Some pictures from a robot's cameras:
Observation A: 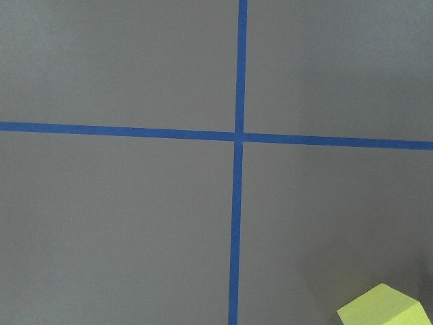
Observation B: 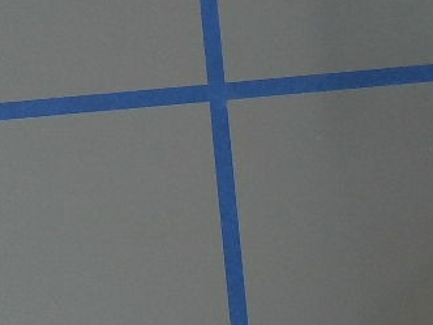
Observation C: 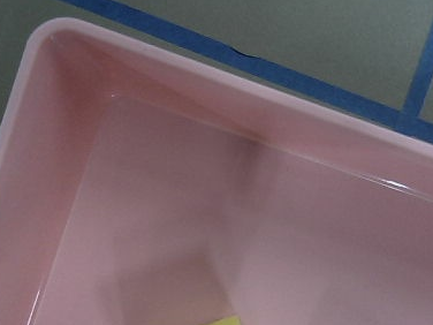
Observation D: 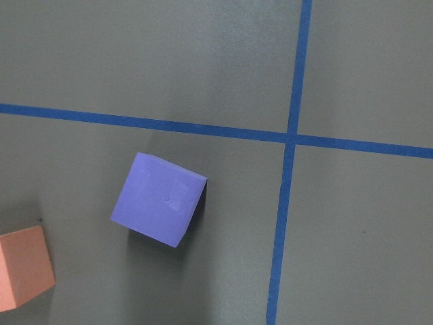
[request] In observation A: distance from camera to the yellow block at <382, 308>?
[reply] 306 millimeters.
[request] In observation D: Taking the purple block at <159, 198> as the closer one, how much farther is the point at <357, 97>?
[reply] 51 millimeters.
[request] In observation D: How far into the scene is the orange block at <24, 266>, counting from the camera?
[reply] 286 millimeters.
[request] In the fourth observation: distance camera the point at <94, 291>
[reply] 323 millimeters.
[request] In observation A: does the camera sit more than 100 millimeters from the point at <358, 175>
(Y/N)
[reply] Y.
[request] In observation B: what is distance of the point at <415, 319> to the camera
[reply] 353 millimeters.
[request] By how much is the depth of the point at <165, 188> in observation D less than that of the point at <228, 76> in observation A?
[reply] 98 millimeters.
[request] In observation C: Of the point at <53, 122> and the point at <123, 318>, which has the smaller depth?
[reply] The point at <53, 122>.
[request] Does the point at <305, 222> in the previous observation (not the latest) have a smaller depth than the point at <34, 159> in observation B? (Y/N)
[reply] Y.
